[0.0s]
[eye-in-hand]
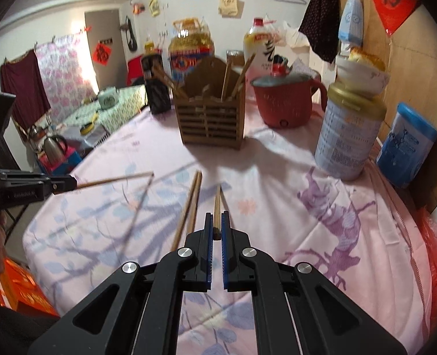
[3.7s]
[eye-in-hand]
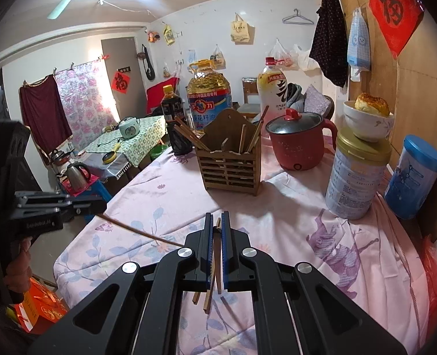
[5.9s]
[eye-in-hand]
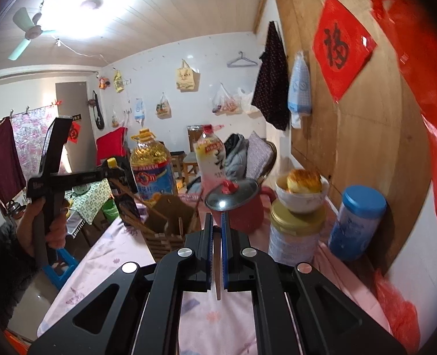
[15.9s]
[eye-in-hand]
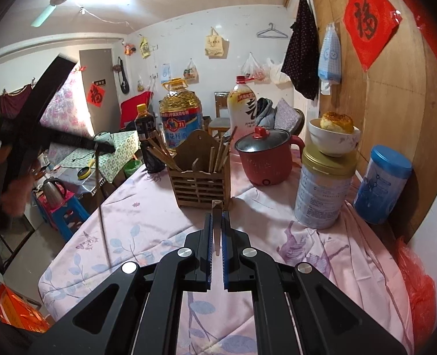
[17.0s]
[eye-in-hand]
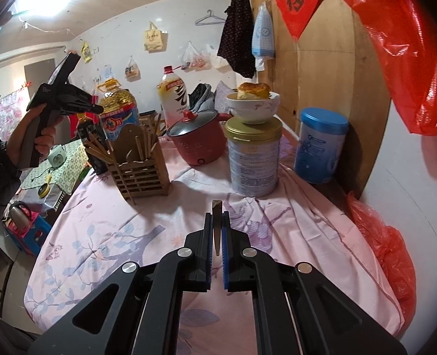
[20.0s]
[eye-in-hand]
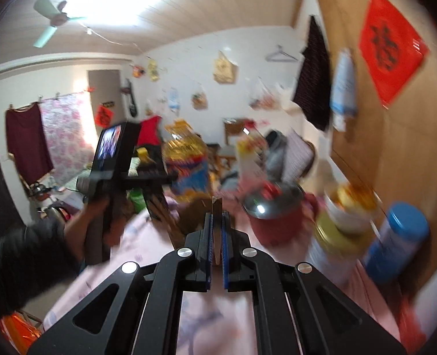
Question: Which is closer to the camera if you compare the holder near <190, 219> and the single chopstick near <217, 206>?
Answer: single chopstick

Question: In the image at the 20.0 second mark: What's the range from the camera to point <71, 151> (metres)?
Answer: 1.829

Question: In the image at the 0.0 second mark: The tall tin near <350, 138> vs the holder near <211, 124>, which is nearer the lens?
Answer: tall tin

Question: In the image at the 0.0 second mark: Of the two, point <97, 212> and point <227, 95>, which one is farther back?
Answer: point <227, 95>

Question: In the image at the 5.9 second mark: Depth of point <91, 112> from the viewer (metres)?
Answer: 2.483

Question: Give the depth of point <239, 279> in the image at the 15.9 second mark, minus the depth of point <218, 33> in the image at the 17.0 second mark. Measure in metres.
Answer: -1.780

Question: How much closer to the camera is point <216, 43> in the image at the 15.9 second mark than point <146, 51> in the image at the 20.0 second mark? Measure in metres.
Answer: 0.358

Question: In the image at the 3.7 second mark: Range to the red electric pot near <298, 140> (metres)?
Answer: 0.405

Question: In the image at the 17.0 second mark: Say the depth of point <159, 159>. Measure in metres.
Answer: 0.435

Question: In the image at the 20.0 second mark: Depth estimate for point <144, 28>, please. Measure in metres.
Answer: 1.434

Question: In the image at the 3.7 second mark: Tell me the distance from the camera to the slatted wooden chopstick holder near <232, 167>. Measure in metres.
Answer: 0.412

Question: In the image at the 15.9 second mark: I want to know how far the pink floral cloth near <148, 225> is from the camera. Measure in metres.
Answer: 0.435

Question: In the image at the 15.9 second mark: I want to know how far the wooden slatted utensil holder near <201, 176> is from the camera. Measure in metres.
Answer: 0.415

